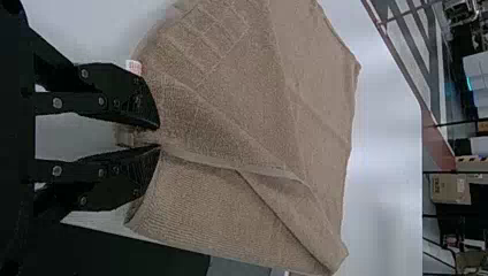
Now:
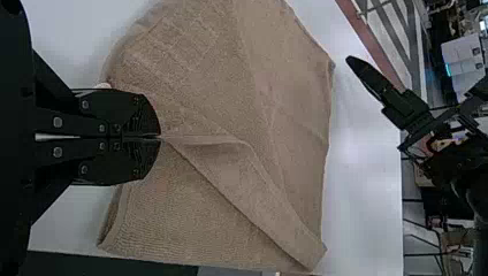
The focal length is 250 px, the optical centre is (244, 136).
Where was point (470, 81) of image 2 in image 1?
out of view
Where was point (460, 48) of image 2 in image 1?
[483, 62]
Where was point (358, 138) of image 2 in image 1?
[380, 145]
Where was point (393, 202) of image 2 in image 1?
[413, 216]
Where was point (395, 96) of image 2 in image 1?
moved
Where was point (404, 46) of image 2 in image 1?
[424, 58]
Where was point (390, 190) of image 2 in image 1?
[410, 201]
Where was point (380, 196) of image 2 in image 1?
[400, 206]
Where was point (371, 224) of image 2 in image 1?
[389, 235]
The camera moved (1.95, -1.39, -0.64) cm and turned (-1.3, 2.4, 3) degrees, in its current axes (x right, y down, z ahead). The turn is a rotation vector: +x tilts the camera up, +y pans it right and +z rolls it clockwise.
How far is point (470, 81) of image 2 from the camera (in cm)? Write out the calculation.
Same point in image 1: out of view, so can't triangulate
Estimated depth ≈ 665.8 cm
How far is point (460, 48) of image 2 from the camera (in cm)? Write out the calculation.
Same point in image 1: (483, 62)
Lens distortion: small
Corrected for the turn = (483, 62) rotated by (1.3, -2.4, -3) degrees = (461, 47)
Parallax in x = 461 - 460 = 1 px, too small to triangulate
Estimated depth ≈ 652.0 cm
